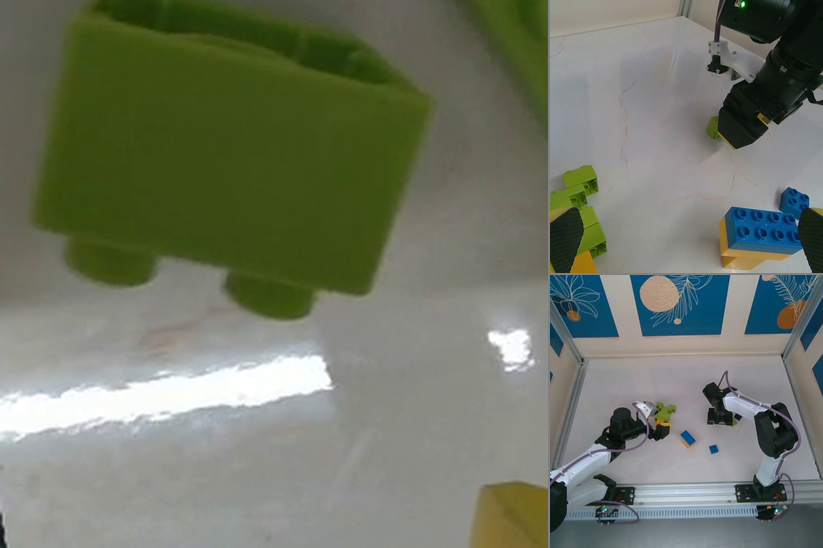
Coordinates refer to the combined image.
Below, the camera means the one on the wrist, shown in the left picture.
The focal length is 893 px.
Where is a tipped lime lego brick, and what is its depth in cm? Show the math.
Pixel: (225, 143)
Edges: (53, 114), (400, 201)
Size in pixels = √((400 − 53)² + (201 − 114)²) = 358 px
Real size ≈ 3.1 cm
Depth = focal length × real size ÷ size in pixels = 893 × 3.1 ÷ 358 = 7.7 cm
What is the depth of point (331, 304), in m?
0.115
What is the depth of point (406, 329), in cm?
11.7
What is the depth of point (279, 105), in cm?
7.5
